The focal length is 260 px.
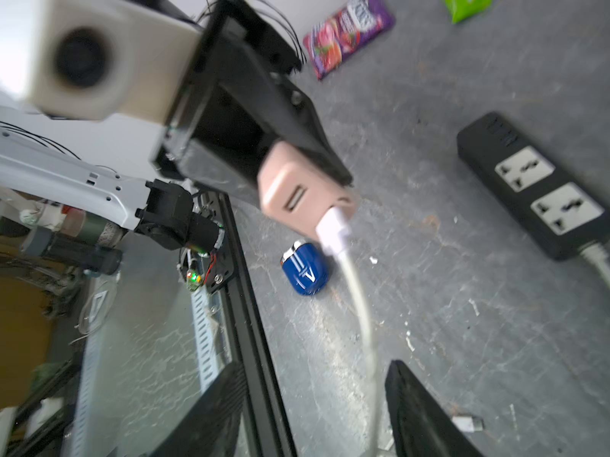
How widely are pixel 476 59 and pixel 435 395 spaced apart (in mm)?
402

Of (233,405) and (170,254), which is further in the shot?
(170,254)

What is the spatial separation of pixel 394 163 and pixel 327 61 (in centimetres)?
28.4

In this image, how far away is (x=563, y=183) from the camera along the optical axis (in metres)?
0.22

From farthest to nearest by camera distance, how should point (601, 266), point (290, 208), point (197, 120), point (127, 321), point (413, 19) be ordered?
point (127, 321)
point (413, 19)
point (601, 266)
point (197, 120)
point (290, 208)

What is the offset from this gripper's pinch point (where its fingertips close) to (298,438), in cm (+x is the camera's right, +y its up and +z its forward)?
(-1.1, -17.7, 20.2)

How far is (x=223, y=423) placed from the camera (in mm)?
77

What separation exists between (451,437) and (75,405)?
2.666 ft

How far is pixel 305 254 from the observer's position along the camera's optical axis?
34.9 cm

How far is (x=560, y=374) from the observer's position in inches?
7.84

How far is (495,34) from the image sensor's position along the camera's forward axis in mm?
343

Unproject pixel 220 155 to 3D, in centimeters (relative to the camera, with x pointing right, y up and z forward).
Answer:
(-4.4, 3.6, 13.7)

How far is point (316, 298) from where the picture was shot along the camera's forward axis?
350 mm

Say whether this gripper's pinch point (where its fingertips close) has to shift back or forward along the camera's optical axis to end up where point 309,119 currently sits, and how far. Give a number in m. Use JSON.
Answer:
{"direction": "forward", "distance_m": 0.062}

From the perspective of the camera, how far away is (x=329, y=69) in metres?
0.51

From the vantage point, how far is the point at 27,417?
678 millimetres

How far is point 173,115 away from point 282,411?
1.077ft

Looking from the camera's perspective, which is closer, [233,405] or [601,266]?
[233,405]

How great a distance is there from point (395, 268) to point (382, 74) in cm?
32.4

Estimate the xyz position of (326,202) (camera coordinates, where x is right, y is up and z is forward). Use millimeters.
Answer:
(10, 11, 112)

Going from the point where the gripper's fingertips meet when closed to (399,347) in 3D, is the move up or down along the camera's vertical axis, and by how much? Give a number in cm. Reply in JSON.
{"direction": "down", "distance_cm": 7.0}

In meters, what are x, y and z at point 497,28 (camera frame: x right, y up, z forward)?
(0.271, 0.261, 0.345)

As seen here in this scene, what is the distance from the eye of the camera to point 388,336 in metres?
0.28

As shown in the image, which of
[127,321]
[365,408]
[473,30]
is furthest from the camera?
[127,321]

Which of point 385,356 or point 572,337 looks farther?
point 385,356

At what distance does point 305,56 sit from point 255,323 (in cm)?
56.9

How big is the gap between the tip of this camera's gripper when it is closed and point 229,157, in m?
0.11
